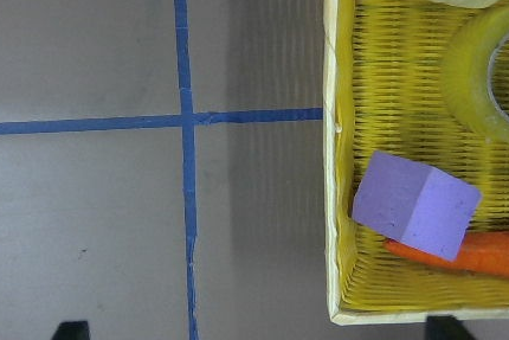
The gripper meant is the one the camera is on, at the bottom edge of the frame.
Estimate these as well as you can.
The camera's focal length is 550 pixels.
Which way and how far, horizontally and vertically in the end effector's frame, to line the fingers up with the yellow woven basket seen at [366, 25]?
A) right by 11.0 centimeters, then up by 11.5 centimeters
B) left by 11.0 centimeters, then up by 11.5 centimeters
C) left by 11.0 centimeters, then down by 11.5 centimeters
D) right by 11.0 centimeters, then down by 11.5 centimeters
A)

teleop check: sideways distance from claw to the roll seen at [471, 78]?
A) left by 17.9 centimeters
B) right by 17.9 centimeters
B)

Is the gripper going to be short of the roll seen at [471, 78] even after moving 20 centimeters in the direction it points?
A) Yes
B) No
A)

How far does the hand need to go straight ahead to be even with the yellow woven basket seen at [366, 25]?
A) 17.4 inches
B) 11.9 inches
B)

